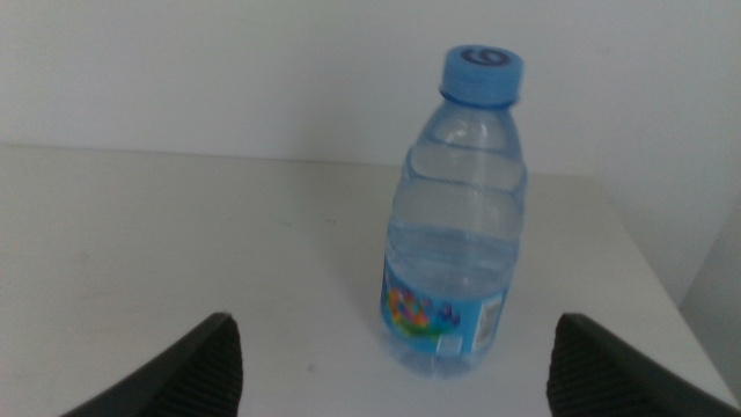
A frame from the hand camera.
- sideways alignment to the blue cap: right by 3.5 cm
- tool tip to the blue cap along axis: 10.3 cm
